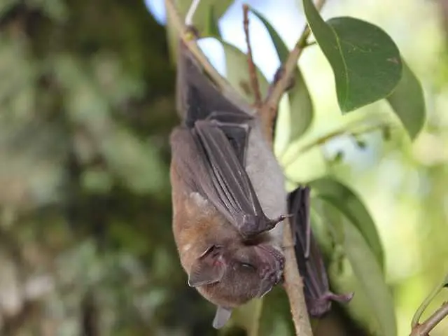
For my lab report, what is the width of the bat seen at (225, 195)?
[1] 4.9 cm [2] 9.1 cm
1
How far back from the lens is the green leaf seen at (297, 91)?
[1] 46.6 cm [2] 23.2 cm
1
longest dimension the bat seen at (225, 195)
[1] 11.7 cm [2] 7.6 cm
1
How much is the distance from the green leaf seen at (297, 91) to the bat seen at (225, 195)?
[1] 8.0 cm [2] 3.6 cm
1
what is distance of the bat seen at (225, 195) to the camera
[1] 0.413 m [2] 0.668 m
1
